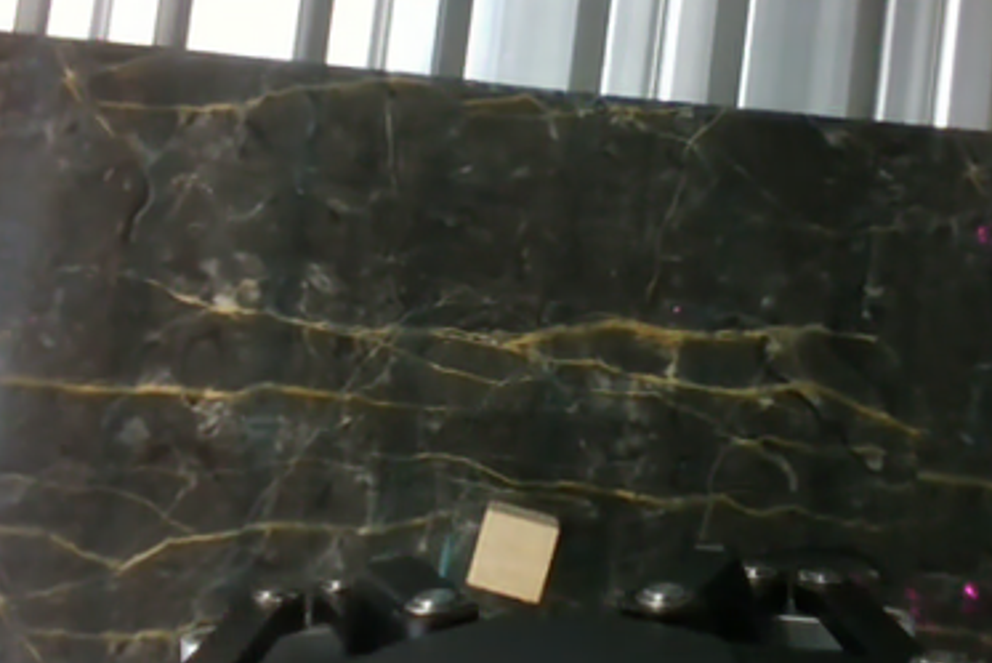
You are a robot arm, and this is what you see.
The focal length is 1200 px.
Q1. What gripper opening do I need for the block?
A1. I'd put it at 0.021 m.

Q2. Let me know the depth of the block.
A2. It's 0.318 m away.

